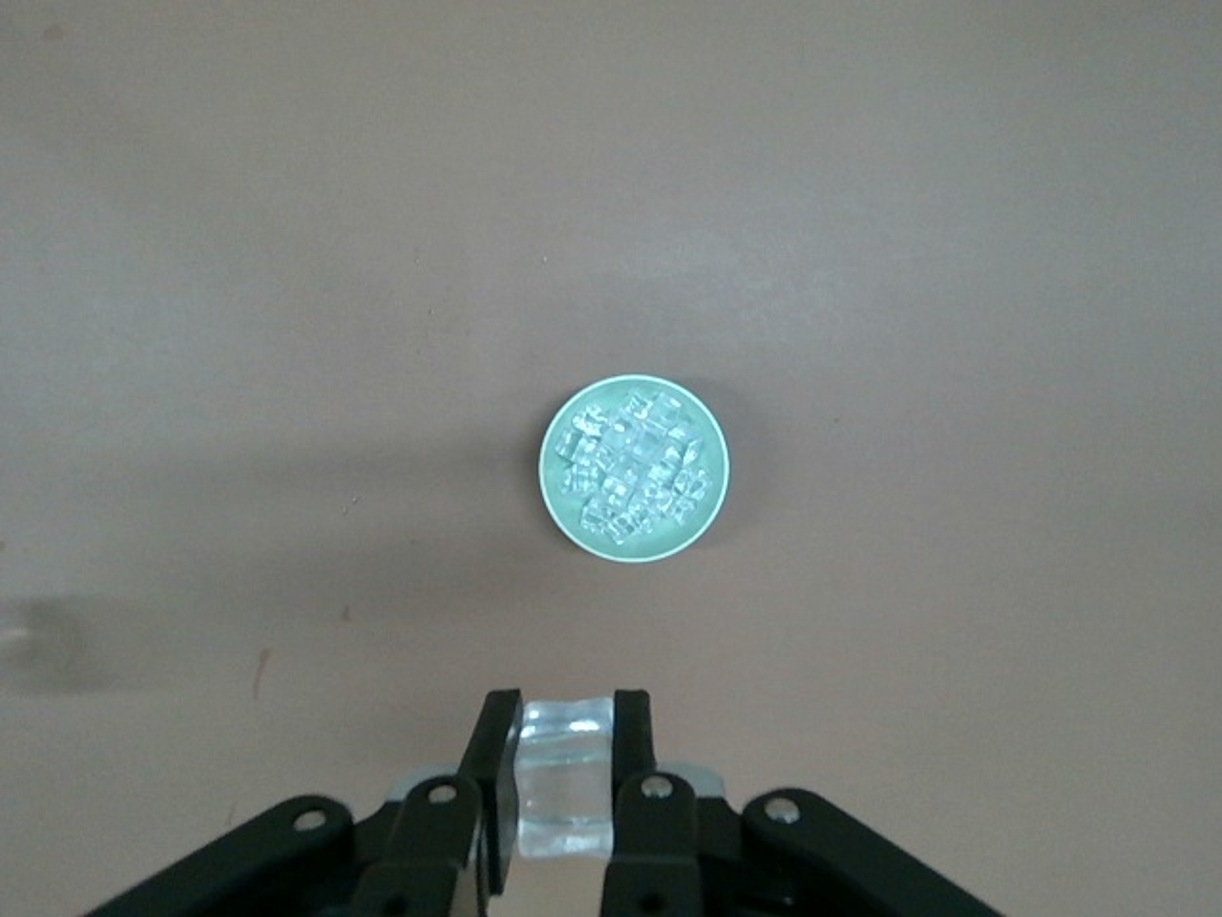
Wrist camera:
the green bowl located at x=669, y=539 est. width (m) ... 0.137
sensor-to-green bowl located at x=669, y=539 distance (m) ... 0.543
